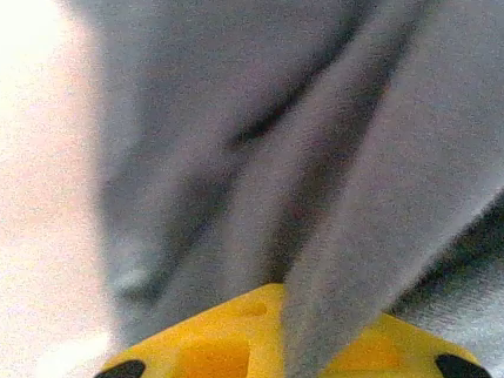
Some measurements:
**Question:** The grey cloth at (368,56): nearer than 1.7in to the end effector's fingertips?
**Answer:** No

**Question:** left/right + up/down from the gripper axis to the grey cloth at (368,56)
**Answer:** Right by 0.8in, then up by 1.6in

